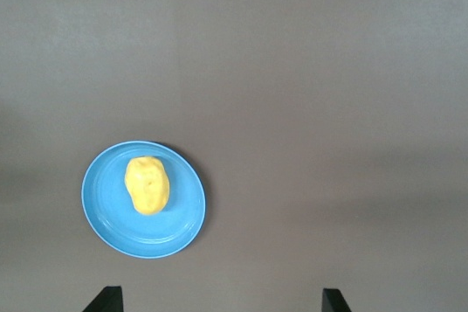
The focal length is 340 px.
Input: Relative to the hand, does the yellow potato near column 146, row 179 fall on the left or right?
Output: left
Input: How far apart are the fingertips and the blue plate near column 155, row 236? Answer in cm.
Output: about 43.4cm
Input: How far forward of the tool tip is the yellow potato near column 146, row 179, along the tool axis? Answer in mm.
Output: about 336mm
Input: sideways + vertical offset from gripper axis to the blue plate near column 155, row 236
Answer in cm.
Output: 14.2cm left / 9.5cm down
